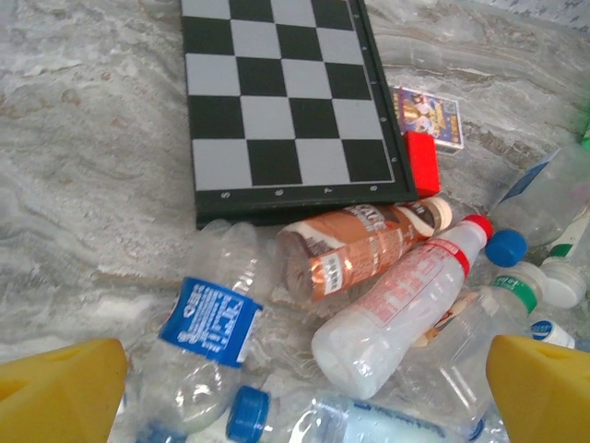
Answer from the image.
> If the red block at 421,162 switched sides relative to the gripper, would it end up on the camera's left? Return JSON.
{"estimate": "yes"}
> Should the camera pan left to bring the white red-capped bottle at 396,314 to the centre of the shot? Return JSON.
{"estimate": "no"}
